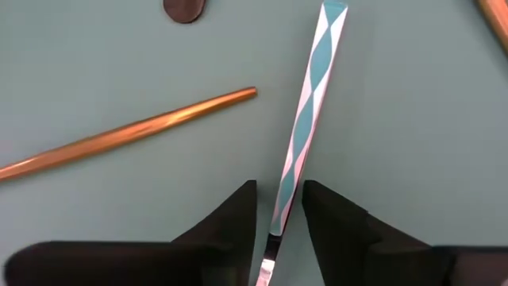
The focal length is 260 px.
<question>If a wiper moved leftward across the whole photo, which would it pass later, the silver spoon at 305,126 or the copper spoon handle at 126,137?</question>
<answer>the copper spoon handle</answer>
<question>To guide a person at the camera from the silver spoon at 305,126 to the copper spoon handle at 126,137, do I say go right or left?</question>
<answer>left</answer>
